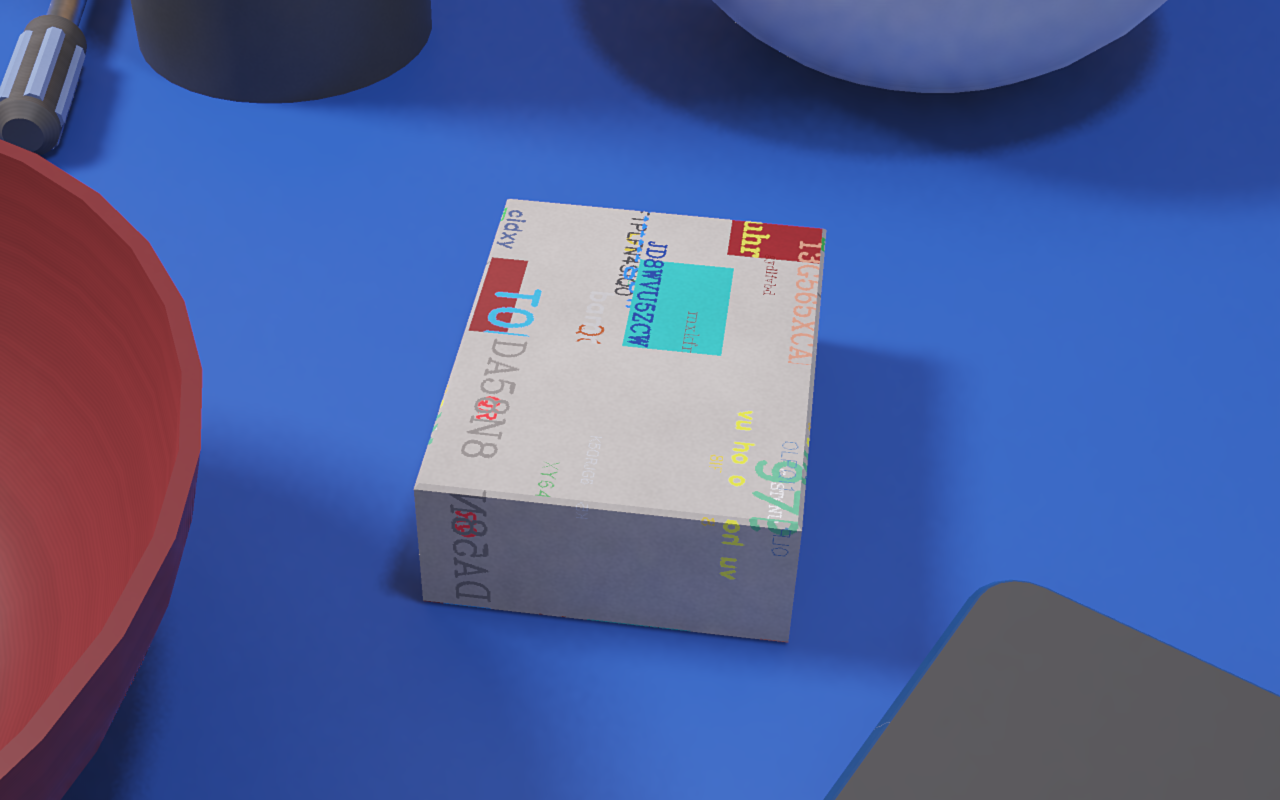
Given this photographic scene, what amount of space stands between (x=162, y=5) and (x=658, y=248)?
0.158 meters

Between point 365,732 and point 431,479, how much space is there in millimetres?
43

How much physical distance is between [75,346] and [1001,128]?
0.235 meters

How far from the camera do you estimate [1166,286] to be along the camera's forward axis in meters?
0.383

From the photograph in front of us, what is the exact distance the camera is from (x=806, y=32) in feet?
1.327

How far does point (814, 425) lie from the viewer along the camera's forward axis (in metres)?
0.346

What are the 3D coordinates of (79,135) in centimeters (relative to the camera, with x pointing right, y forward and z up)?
(-13.4, 41.7, 6.3)

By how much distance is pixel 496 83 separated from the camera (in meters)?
0.440

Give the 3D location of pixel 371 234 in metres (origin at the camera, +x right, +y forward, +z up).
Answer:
(-0.060, 0.390, 0.037)

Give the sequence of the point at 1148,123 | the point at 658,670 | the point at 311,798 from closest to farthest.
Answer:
the point at 311,798 < the point at 658,670 < the point at 1148,123

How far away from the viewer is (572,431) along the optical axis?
0.984 feet

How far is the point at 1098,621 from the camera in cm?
29.8

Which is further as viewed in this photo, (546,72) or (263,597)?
(546,72)

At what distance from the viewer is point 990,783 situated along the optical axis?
0.272 meters

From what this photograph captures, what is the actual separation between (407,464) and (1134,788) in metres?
0.145

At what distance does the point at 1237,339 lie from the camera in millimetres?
370

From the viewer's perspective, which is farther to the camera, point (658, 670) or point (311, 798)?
point (658, 670)
